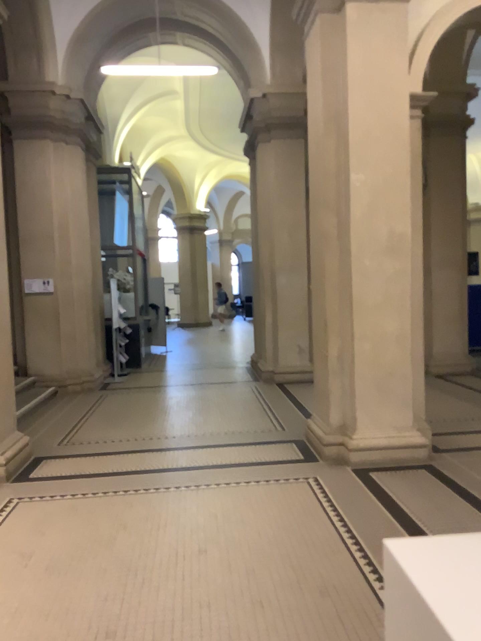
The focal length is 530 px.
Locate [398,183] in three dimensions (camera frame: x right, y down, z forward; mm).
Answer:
(1365, -1123, 4520)

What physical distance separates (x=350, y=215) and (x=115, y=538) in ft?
10.1

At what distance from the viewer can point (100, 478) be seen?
4.37 m

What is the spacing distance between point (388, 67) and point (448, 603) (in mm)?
4470

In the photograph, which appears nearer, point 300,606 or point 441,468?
point 300,606

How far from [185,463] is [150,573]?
174 centimetres

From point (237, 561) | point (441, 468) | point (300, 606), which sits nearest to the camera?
point (300, 606)

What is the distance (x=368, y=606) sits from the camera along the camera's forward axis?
2564 mm

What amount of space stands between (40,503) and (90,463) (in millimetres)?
773

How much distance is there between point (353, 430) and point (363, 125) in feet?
8.62

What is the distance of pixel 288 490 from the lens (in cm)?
403

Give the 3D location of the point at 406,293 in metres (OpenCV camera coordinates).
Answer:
(1.44, -0.18, 4.56)

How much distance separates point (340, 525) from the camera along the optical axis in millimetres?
3406

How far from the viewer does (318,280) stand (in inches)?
191

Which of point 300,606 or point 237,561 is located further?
point 237,561

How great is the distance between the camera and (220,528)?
11.3 feet

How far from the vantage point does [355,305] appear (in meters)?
4.53

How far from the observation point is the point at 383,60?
445 centimetres

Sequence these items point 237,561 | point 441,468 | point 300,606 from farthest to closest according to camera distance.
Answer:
point 441,468 → point 237,561 → point 300,606

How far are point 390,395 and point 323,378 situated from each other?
2.11 ft

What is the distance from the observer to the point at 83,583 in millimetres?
2820

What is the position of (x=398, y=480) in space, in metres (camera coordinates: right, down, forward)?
(1.26, 1.32, 4.16)
